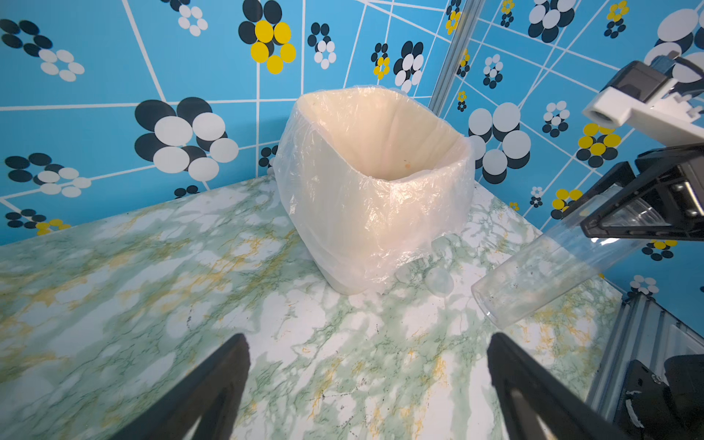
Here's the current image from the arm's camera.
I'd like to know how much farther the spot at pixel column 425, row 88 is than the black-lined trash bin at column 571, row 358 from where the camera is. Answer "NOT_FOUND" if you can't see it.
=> NOT_FOUND
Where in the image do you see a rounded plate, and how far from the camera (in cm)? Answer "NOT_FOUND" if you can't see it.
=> NOT_FOUND
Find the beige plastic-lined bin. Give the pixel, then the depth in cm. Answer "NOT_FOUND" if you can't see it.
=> column 380, row 213, 25.2 cm
